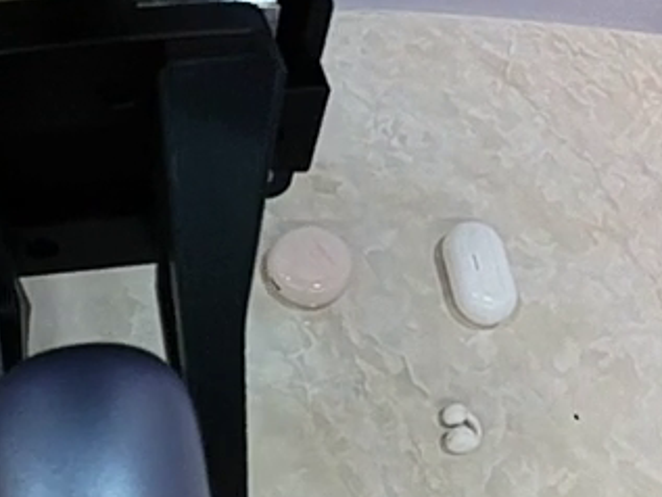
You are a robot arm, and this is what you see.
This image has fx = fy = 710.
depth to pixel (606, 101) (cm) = 56.6
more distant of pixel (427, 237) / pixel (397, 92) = pixel (397, 92)
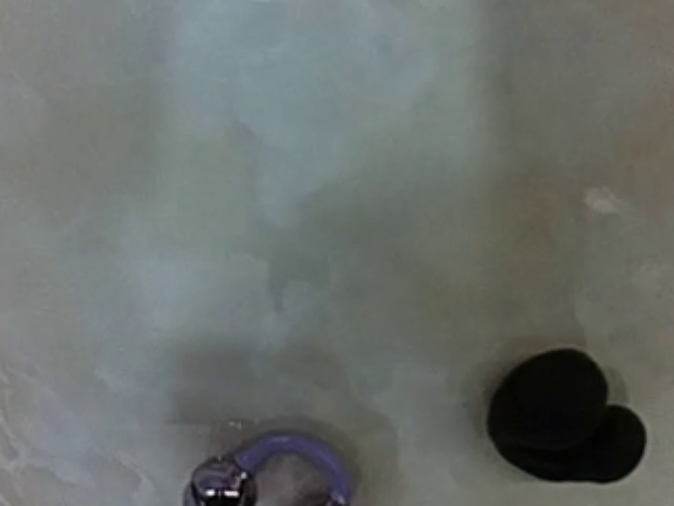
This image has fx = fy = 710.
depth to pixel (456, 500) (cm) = 12.4
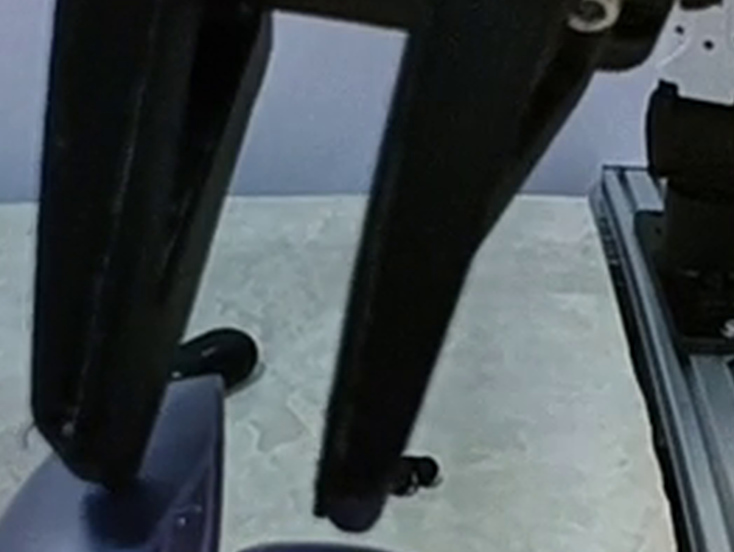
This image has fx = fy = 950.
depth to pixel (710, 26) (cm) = 49.1
